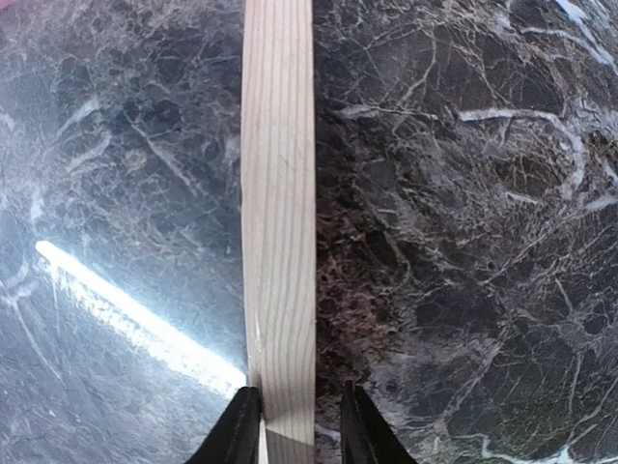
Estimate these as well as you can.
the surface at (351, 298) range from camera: 0.099 m.
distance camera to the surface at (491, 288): 0.096 m.
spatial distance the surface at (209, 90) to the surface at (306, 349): 0.082 m.
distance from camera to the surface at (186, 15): 0.094 m.
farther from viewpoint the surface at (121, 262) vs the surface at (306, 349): The surface at (121, 262).
